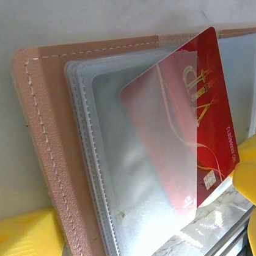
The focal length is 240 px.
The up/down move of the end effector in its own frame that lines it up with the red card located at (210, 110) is 3 centimetres up.
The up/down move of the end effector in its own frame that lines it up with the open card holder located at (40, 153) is 4 centimetres up.
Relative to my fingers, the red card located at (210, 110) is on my right.
